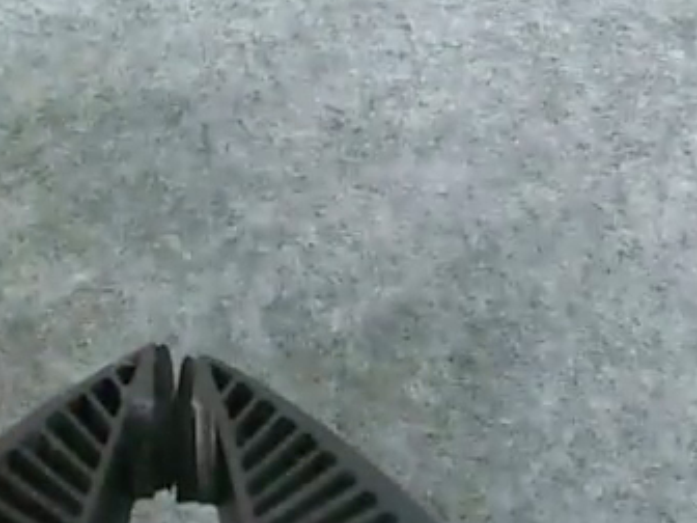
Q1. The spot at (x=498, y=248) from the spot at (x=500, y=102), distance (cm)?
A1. Around 4.0cm

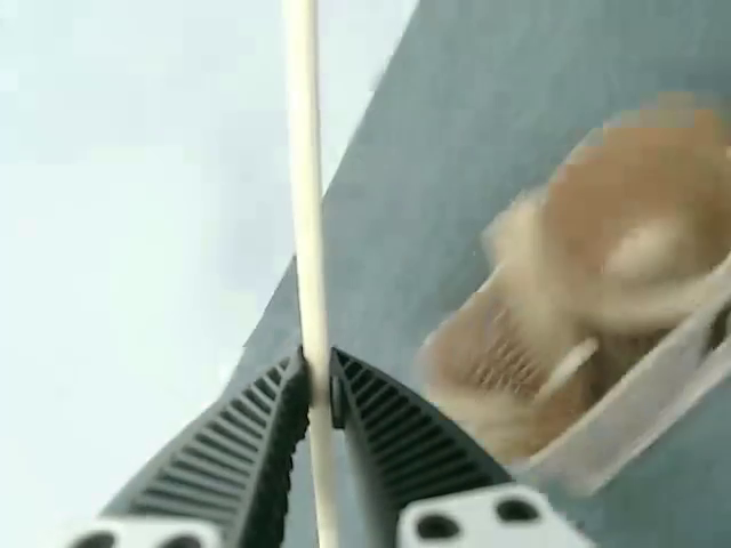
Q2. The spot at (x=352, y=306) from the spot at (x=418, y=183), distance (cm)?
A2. Around 12.6cm

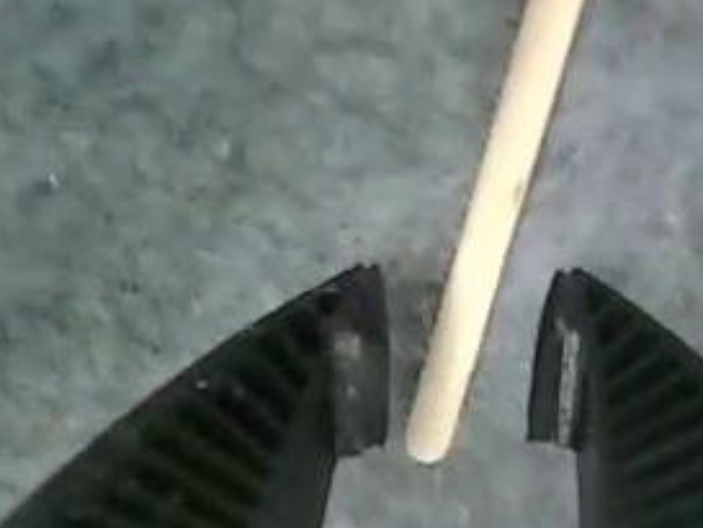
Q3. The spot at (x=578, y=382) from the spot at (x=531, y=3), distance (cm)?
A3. Around 4.7cm

